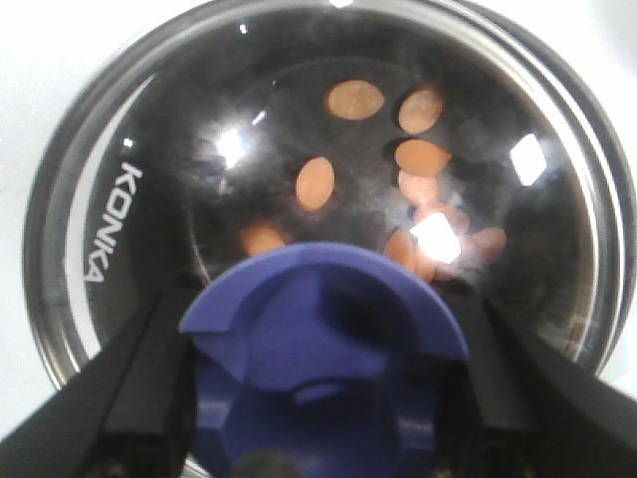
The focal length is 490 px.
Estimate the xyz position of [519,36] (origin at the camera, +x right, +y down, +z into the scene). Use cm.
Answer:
(5.2, -4.7, 12.8)

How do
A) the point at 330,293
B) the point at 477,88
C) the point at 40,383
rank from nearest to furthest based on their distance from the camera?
the point at 330,293 → the point at 477,88 → the point at 40,383

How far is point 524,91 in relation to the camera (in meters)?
0.129

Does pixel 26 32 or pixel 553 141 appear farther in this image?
pixel 26 32

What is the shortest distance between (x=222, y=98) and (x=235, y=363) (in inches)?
3.43

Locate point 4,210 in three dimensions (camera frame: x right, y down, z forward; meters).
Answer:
(-0.153, -0.003, 0.239)

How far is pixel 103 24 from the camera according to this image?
0.727 ft

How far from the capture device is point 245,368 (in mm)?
79

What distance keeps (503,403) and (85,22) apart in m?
0.230

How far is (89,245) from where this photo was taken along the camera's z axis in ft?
0.447

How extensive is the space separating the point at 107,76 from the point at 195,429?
3.64 inches

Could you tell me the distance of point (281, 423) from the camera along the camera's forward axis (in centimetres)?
8.1

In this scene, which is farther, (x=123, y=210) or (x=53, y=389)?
(x=53, y=389)

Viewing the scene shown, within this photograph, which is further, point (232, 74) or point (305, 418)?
point (232, 74)

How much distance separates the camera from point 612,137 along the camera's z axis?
174 millimetres

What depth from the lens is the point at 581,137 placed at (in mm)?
134

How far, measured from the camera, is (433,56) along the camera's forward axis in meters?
0.135

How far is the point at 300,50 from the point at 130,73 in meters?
0.046

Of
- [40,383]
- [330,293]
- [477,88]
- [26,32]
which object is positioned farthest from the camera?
[40,383]

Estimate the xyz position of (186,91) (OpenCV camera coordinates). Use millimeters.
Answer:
(-37, -35, 136)

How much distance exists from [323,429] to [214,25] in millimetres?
103

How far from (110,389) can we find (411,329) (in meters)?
0.044

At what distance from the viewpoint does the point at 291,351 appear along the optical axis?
0.259 ft
